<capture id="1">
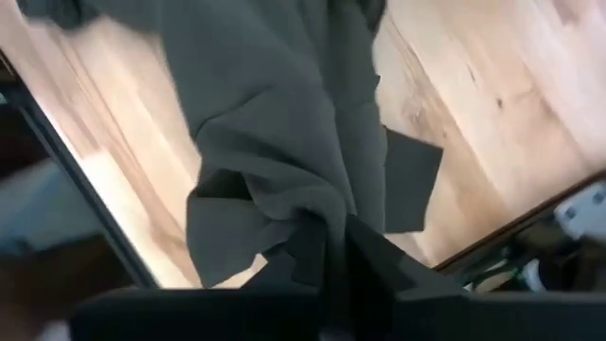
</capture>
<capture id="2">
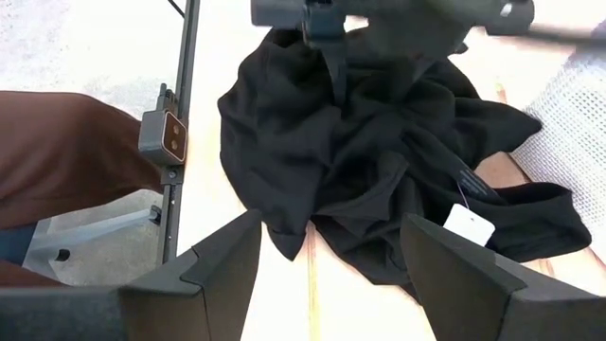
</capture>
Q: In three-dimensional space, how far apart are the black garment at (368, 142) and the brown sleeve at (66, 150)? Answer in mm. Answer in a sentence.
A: The vector from the black garment at (368, 142) to the brown sleeve at (66, 150) has a length of 592mm.
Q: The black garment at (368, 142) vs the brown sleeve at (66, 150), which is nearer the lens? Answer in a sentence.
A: Between the black garment at (368, 142) and the brown sleeve at (66, 150), the lens is nearest to the black garment.
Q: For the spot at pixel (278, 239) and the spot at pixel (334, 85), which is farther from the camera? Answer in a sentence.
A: Looking at the spot at pixel (278, 239) and the spot at pixel (334, 85), the one further back is the spot at pixel (278, 239).
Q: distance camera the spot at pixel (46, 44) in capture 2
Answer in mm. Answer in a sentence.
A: In camera coordinates, the spot at pixel (46, 44) in capture 2 has a depth of 1406mm.
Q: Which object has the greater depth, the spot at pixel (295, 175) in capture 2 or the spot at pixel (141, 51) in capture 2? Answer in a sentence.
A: Of the spot at pixel (295, 175) in capture 2 and the spot at pixel (141, 51) in capture 2, the one with the larger depth is the spot at pixel (141, 51) in capture 2.
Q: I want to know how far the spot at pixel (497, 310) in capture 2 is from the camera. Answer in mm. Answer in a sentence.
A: The distance from the camera to the spot at pixel (497, 310) in capture 2 is 62mm.
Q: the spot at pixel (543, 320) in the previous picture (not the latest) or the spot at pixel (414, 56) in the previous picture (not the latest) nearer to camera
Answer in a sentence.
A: Of the spot at pixel (543, 320) in the previous picture (not the latest) and the spot at pixel (414, 56) in the previous picture (not the latest), the shallower in depth is the spot at pixel (543, 320) in the previous picture (not the latest).
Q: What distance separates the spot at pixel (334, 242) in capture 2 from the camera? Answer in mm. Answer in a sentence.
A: Relative to the camera, the spot at pixel (334, 242) in capture 2 sits at a depth of 293mm.
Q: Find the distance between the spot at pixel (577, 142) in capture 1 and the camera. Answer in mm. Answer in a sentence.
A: The spot at pixel (577, 142) in capture 1 appears at a camera distance of 312mm.
